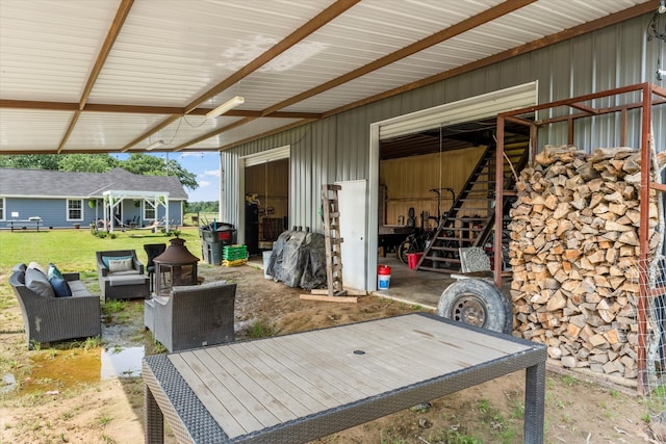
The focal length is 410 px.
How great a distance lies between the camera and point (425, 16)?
4.02m

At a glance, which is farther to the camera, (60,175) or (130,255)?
(60,175)

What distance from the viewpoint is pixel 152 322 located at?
4914 millimetres

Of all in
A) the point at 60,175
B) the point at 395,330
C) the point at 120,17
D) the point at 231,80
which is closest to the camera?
the point at 395,330

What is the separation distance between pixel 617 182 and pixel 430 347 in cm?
253

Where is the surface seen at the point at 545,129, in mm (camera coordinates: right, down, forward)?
(2442, -1063, 4715)

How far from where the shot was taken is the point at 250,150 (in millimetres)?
11734

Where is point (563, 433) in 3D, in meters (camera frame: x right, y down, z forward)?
(1.62, 1.48, 2.88)

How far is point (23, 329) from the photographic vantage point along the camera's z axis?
5.30 meters

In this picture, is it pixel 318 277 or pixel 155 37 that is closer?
pixel 155 37

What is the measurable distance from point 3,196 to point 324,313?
2399 centimetres

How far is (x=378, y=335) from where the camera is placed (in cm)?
265

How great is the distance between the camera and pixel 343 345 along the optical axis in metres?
2.45

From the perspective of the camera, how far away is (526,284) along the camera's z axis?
14.1 feet

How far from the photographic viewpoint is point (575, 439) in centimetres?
281

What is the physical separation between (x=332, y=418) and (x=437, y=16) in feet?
12.6

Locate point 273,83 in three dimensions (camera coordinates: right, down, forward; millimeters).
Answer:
(-895, -2069, 6145)

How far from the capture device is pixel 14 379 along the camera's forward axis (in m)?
3.77

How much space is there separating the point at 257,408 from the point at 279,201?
1419 centimetres

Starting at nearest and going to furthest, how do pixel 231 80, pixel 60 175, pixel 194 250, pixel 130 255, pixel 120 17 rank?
pixel 120 17 → pixel 231 80 → pixel 130 255 → pixel 194 250 → pixel 60 175

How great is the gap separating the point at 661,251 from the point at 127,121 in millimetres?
8648

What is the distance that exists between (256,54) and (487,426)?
4503mm

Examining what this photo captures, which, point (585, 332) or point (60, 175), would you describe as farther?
point (60, 175)
